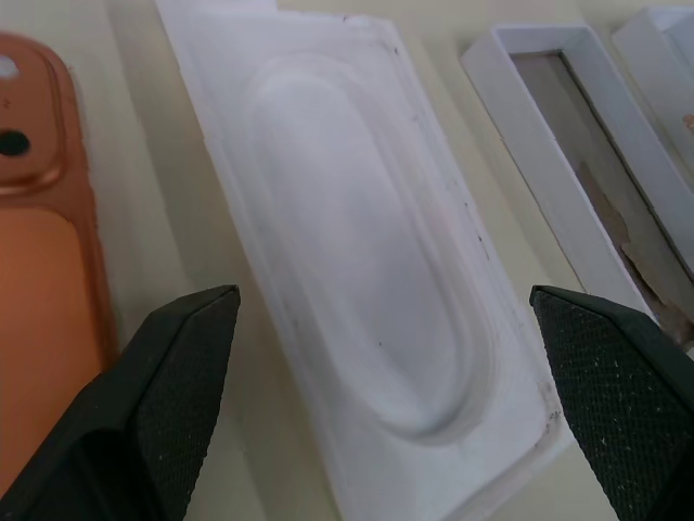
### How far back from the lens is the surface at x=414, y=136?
6.8 in

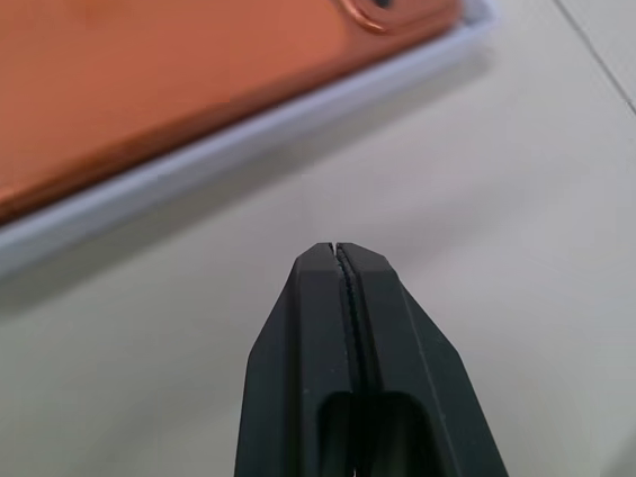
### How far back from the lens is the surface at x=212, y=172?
4.8 in

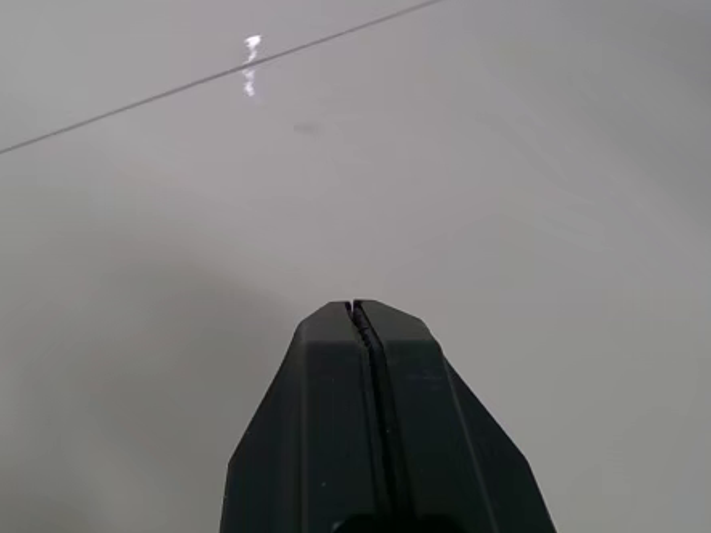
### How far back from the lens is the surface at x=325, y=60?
9.3 in

